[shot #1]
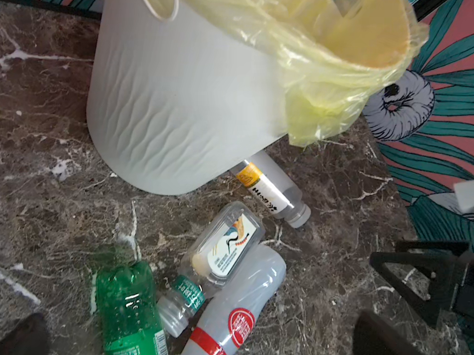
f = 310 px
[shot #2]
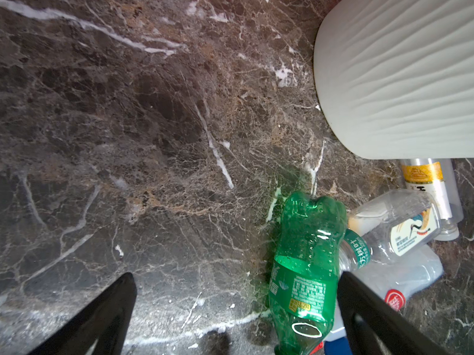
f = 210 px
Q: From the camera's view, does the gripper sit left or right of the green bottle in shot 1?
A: Right
